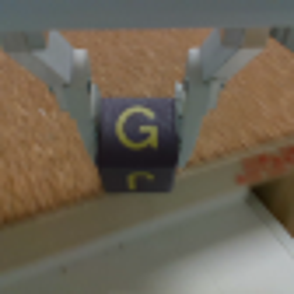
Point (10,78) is 0 millimetres above the work surface.
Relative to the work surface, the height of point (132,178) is 20 millimetres.
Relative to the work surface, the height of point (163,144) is 45 millimetres.
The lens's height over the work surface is 162 millimetres.
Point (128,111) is 52 millimetres above the work surface.
